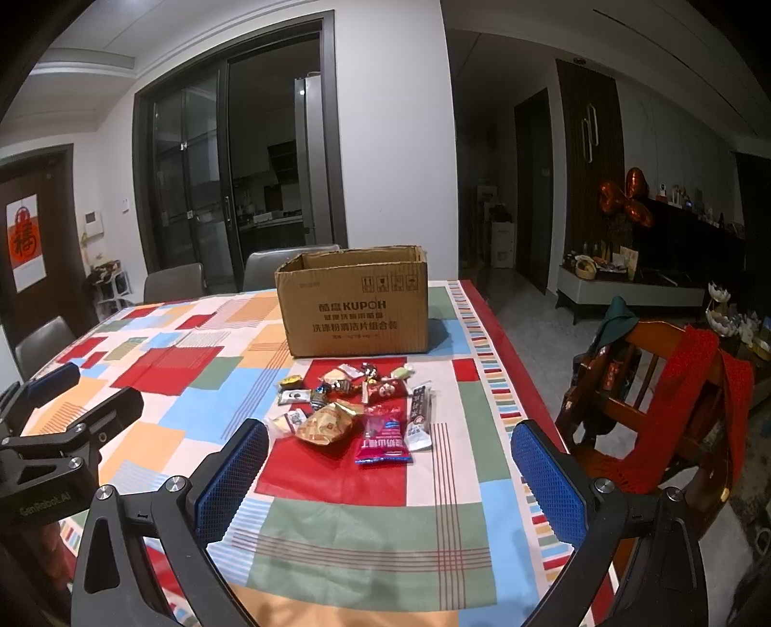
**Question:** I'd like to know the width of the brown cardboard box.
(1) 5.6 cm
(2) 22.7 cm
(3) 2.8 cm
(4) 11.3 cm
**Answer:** (2) 22.7 cm

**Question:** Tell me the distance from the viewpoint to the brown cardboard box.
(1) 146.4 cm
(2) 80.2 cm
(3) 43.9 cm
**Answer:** (3) 43.9 cm

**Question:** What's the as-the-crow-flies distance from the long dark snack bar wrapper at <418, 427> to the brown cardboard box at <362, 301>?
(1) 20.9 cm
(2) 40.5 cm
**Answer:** (1) 20.9 cm

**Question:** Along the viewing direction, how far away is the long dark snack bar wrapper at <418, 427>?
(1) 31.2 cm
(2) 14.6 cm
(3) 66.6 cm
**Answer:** (1) 31.2 cm

